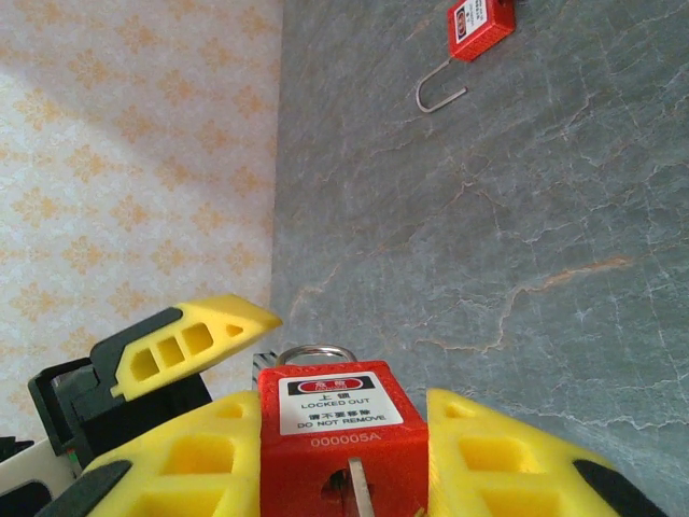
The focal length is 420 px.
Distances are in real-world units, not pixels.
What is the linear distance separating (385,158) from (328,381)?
0.347 metres

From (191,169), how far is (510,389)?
622mm

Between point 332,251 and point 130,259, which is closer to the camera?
point 332,251

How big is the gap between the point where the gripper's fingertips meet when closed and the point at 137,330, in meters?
0.108

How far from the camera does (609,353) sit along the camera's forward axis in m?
0.230

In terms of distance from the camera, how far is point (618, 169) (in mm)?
228

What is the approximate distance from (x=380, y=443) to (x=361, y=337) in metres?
0.382

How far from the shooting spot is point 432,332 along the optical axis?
1.176ft

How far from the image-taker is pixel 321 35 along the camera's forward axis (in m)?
0.565

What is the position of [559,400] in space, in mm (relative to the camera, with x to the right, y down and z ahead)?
(129, 89, 256)

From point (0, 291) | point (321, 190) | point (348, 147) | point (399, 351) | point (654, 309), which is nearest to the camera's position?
point (654, 309)

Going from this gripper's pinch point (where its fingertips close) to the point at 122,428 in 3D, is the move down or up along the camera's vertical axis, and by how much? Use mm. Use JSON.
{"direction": "down", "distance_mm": 36}

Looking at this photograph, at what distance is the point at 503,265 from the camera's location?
0.966ft

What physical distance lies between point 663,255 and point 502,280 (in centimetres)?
10.2

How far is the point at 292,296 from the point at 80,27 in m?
0.515

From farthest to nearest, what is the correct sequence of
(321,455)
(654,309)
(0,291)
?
(0,291)
(654,309)
(321,455)

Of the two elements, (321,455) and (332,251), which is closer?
(321,455)

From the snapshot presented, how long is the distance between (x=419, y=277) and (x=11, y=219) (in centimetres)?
59.8

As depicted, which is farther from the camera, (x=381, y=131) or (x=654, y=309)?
(x=381, y=131)

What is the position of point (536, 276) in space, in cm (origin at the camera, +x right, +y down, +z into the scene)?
(12.1, 1.4, 27.1)

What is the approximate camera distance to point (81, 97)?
632 mm

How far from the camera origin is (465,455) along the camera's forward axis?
0.222 feet

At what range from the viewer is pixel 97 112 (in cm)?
64.4

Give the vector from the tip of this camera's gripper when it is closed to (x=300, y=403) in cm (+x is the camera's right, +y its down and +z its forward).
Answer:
(-1.1, -0.2, 0.2)

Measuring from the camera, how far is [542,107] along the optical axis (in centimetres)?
27.0

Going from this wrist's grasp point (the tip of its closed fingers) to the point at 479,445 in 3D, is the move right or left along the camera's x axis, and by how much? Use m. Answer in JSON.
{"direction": "right", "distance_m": 0.021}

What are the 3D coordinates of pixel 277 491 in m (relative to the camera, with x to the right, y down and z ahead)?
(-0.014, 0.046, 0.081)
